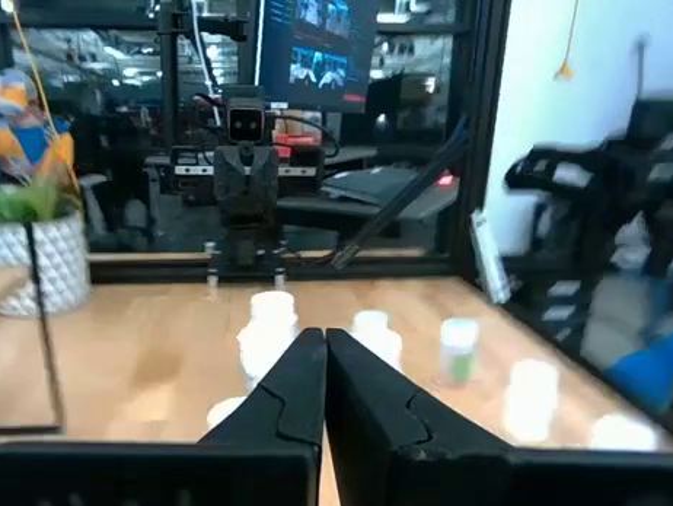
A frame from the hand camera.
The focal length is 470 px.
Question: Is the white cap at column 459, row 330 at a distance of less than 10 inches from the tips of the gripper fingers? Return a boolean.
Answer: False

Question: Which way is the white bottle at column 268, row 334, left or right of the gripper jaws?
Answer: Left.

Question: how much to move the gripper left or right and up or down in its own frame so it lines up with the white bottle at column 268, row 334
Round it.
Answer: Left 1 inch; down 5 inches.

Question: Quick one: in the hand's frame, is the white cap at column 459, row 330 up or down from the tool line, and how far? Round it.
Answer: Shift 6 inches down.

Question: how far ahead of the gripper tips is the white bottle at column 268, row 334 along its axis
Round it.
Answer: About 10 inches.

